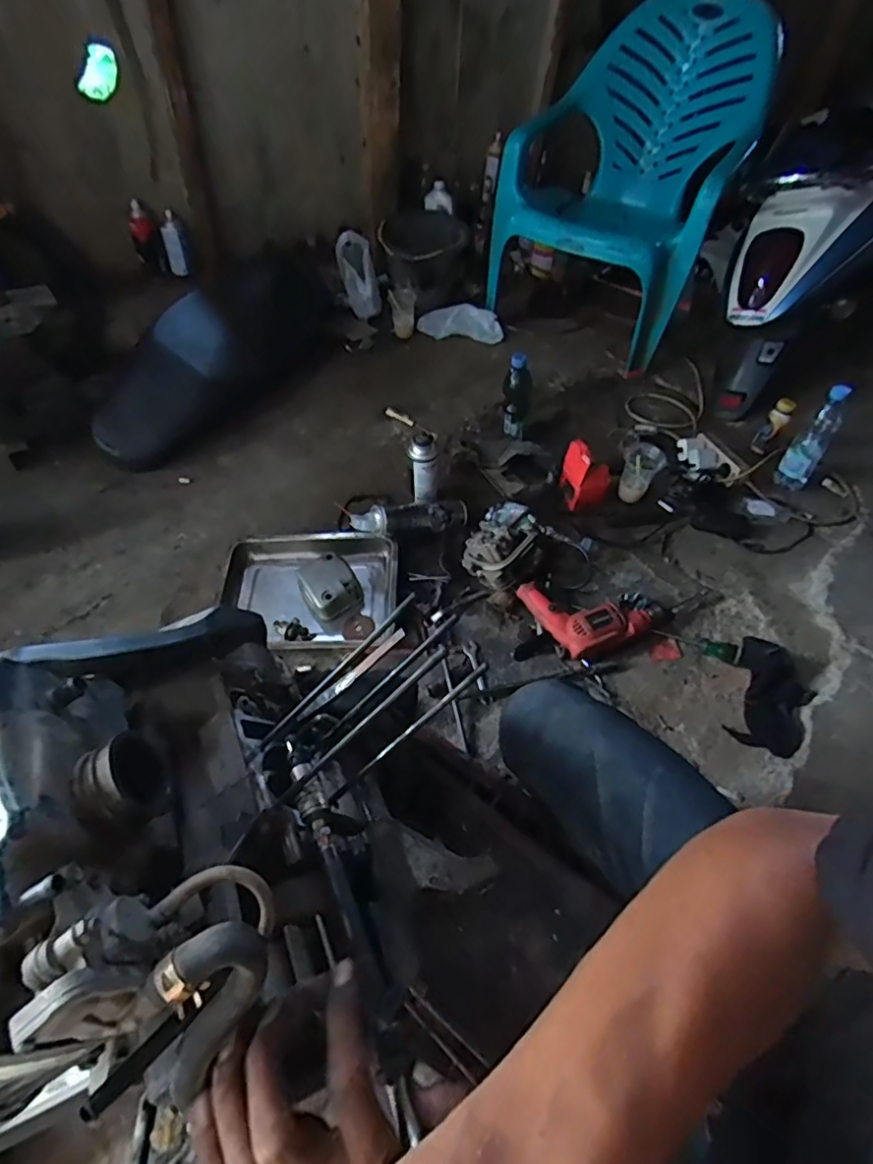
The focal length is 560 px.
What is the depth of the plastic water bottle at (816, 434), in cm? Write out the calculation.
Edges: (844, 384), (784, 488)
Physical size ≈ 26.0 cm
Size in the image = sqrt((844 - 784)^2 + (488 - 384)^2) = 120 px
Distance = focal length * physical size / size in the image = 560 * 26.0 / 120 = 121.3 cm
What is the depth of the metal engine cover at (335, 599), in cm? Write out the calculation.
Edges: (301, 566), (341, 631)
Physical size ≈ 15.1 cm
Size in the image = sqrt((341 - 301)^2 + (631 - 566)^2) = 76 px
Distance = focal length * physical size / size in the image = 560 * 15.1 / 76 = 111.3 cm
